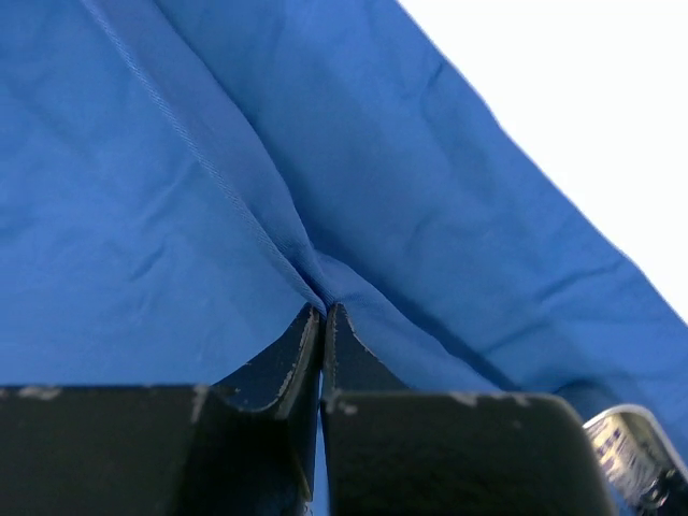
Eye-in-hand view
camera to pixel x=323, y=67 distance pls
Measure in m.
~0.246 m
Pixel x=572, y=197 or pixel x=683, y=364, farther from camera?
Pixel x=683, y=364
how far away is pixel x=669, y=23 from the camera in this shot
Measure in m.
~0.261 m
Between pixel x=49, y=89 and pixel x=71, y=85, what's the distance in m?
~0.012 m
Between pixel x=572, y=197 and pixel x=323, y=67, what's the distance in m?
~0.185 m
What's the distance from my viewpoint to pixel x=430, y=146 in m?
~0.264 m
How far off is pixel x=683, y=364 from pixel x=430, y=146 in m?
~0.270 m
